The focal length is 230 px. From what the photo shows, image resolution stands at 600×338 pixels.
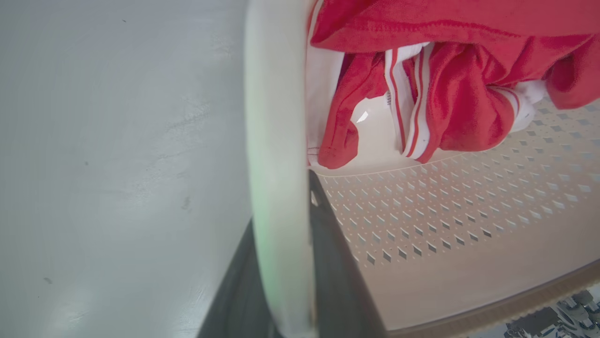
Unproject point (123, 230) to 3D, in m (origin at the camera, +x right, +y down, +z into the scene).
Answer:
(-0.214, 0.083, 0.271)

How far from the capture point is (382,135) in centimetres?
23.6

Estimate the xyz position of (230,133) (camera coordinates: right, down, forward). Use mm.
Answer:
(-73, -30, 245)

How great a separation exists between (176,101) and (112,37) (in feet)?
0.269

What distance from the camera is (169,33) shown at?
0.733 feet

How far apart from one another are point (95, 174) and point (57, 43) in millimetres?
143

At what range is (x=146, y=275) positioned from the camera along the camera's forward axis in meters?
0.260

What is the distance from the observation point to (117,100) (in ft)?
0.781

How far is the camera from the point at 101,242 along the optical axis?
266 millimetres

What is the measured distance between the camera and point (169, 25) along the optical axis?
0.726 ft

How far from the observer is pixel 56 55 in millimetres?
204

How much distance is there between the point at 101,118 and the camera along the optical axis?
239mm

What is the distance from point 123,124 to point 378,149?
11.04 inches

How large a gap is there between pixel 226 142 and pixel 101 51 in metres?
0.151

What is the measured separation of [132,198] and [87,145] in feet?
0.252

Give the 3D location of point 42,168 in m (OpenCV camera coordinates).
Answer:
(-0.269, 0.008, 0.226)

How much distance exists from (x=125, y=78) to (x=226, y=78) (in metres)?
0.104

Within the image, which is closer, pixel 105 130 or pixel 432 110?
pixel 432 110

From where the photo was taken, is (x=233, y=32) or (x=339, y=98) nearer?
(x=339, y=98)

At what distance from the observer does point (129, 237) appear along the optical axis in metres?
0.267
